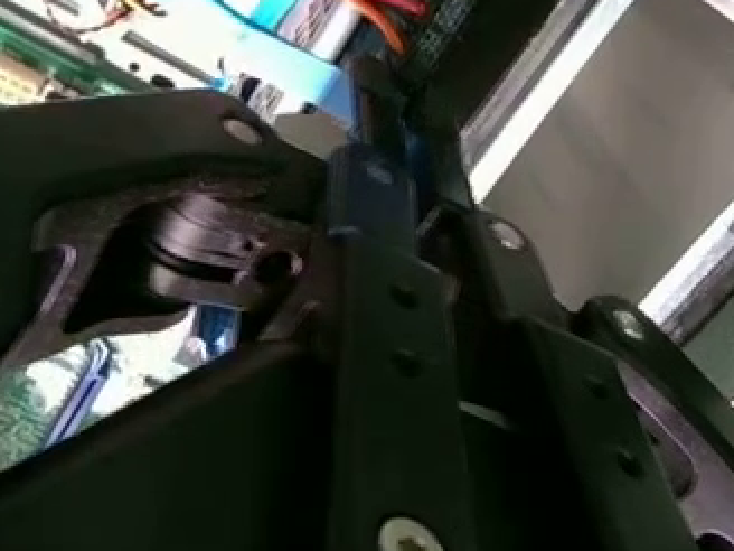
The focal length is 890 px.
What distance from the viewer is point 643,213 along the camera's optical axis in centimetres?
22.6

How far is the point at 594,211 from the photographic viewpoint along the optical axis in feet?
0.819

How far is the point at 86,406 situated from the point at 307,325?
30.4 cm

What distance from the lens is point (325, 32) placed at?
16.3 centimetres

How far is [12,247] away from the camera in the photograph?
7.6 centimetres

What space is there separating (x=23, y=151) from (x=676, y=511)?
7.2 cm

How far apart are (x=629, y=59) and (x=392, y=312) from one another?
201mm

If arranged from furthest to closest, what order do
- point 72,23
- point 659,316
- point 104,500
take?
point 72,23, point 659,316, point 104,500

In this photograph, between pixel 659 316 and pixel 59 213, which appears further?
pixel 659 316

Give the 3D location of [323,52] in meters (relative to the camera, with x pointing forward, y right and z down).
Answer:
(0.163, -0.008, -0.042)

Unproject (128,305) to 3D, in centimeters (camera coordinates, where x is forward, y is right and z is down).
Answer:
(10.5, -2.8, 0.4)

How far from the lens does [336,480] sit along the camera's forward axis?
0.069 meters

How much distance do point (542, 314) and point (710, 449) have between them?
0.025 m

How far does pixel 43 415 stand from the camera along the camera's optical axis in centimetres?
37.7

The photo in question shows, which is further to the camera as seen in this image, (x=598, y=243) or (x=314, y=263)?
(x=598, y=243)

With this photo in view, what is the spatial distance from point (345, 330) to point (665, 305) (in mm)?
107

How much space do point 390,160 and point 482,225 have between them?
17 millimetres

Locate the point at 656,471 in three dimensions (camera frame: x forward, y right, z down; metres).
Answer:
(0.090, 0.028, 0.019)

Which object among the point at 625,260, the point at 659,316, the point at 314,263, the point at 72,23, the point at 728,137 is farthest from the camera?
the point at 72,23

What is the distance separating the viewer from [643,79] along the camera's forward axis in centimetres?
25.2

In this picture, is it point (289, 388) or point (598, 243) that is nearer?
point (289, 388)

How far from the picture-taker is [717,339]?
172 millimetres

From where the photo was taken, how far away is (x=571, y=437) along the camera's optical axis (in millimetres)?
88
